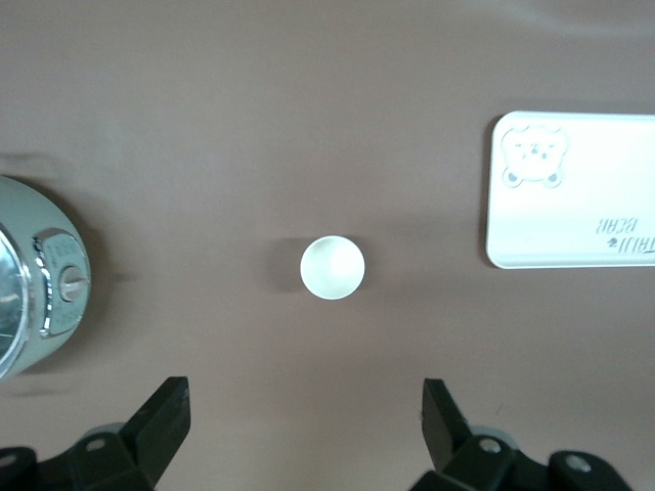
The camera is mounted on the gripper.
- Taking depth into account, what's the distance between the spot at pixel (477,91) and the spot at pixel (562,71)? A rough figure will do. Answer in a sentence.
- The spot at pixel (477,91) and the spot at pixel (562,71) are 13 centimeters apart.
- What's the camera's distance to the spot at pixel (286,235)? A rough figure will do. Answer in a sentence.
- The distance from the camera to the spot at pixel (286,235) is 55 centimeters.
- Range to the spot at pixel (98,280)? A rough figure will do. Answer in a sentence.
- The image puts the spot at pixel (98,280) at a depth of 53 centimeters.
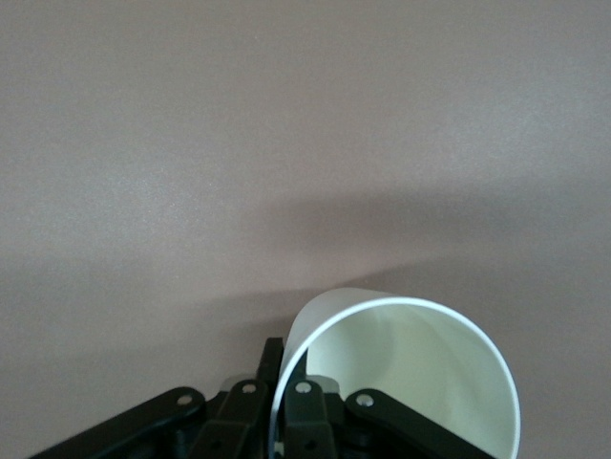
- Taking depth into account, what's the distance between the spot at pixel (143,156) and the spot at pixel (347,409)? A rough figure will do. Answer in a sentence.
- The spot at pixel (143,156) and the spot at pixel (347,409) are 17 centimeters apart.
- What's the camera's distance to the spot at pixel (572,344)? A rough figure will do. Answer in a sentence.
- The distance from the camera to the spot at pixel (572,344) is 22 centimeters.
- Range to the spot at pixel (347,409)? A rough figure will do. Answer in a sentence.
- The image puts the spot at pixel (347,409) at a depth of 11 centimeters.
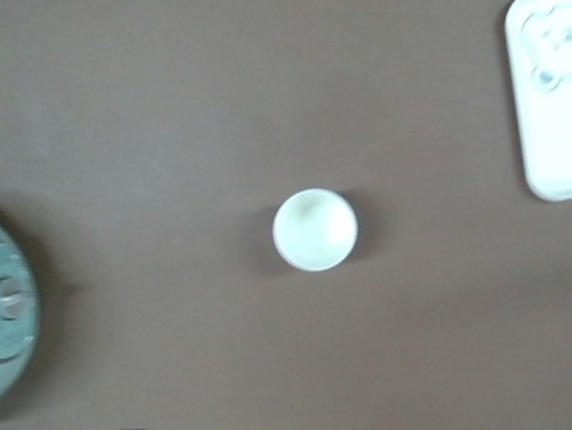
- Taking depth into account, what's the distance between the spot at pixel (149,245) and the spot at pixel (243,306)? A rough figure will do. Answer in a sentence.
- The spot at pixel (149,245) and the spot at pixel (243,306) are 12 centimeters apart.
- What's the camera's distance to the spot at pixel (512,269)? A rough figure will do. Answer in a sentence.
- The distance from the camera to the spot at pixel (512,269) is 62 centimeters.
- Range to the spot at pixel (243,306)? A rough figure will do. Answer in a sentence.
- The image puts the spot at pixel (243,306) at a depth of 65 centimeters.
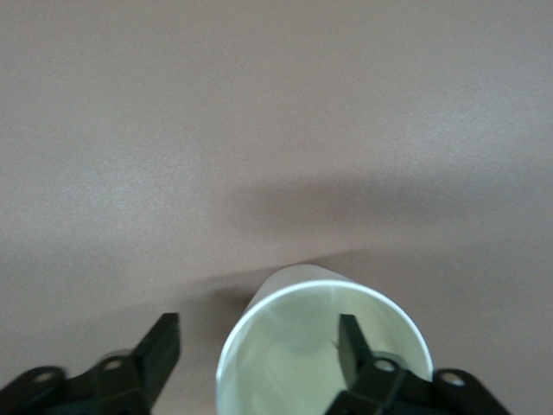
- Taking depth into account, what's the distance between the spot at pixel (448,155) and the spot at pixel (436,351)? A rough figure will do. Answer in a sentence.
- The spot at pixel (448,155) and the spot at pixel (436,351) are 12 centimeters apart.
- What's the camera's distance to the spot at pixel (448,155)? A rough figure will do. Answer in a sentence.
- The distance from the camera to the spot at pixel (448,155) is 20 centimeters.
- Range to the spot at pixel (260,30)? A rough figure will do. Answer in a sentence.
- The image puts the spot at pixel (260,30) at a depth of 19 centimeters.
